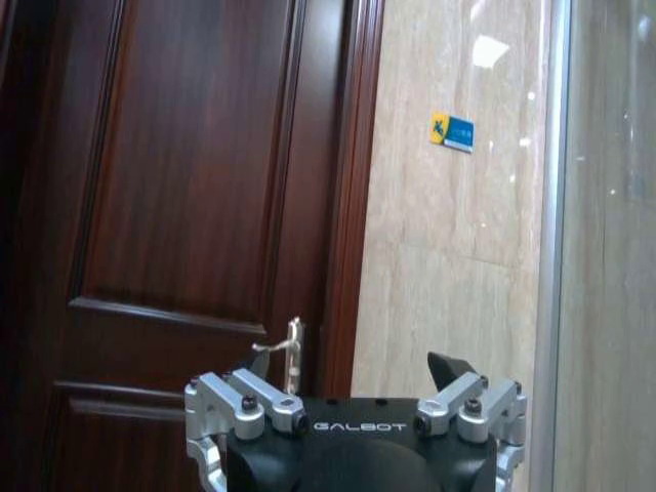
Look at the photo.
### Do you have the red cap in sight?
no

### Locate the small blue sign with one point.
(452, 130)

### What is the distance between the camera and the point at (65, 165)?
72.1 cm

